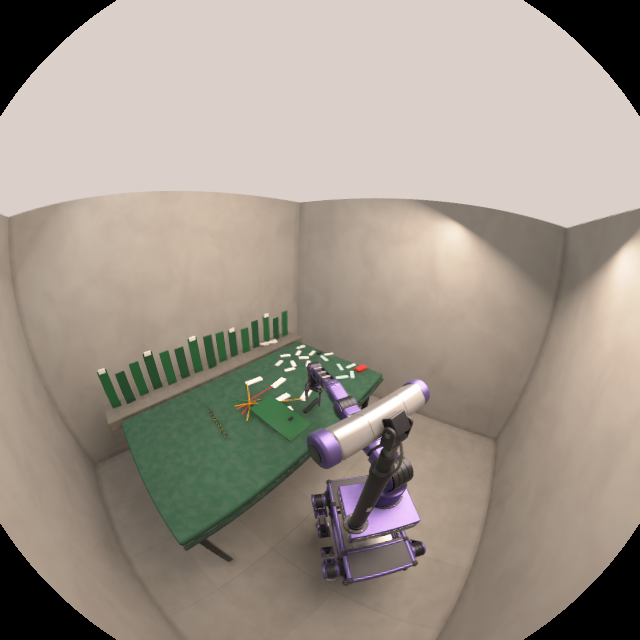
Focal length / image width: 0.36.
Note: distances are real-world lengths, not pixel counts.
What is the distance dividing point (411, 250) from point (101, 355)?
9.239 ft

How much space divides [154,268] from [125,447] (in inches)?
68.14

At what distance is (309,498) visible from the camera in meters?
1.367

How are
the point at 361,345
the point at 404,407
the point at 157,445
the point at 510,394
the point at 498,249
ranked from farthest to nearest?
the point at 361,345
the point at 510,394
the point at 498,249
the point at 157,445
the point at 404,407

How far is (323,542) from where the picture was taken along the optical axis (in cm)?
101.5

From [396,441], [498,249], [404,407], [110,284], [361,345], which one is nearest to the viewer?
[396,441]

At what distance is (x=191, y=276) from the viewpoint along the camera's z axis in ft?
5.753

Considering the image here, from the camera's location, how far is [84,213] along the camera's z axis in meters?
0.850

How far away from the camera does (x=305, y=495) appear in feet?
4.566

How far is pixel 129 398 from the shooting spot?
1.103m

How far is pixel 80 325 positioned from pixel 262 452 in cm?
160.5

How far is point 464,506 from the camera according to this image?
1132 mm

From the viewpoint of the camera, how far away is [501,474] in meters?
1.178

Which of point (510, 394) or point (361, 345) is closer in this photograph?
point (510, 394)

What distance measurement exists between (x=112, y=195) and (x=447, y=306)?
2.902 m

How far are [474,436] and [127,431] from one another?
3.014 metres

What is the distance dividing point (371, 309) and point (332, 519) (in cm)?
193.3

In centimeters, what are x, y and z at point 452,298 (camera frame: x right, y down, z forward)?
(118.5, -19.2, 180.3)

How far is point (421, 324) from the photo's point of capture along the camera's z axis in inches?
80.76

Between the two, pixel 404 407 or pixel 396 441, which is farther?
pixel 404 407

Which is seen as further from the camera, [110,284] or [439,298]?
[439,298]

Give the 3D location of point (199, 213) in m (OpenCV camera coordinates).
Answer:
(-1.039, -0.919, 1.635)

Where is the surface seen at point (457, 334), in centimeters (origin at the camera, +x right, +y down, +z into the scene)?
(126.9, 13.4, 184.6)
